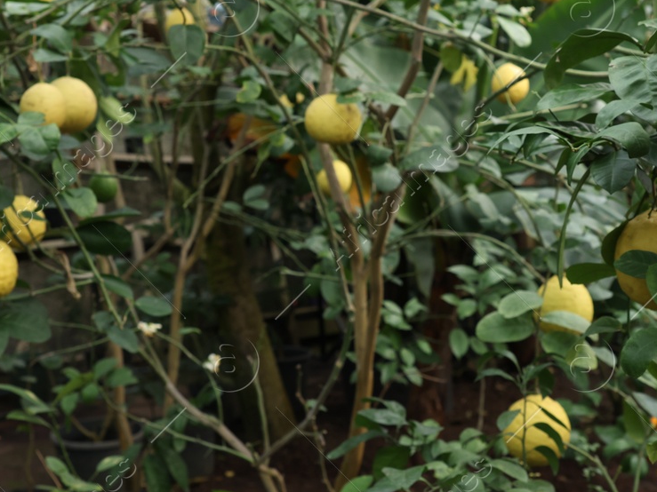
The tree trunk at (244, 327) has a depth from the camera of 3.09 meters.
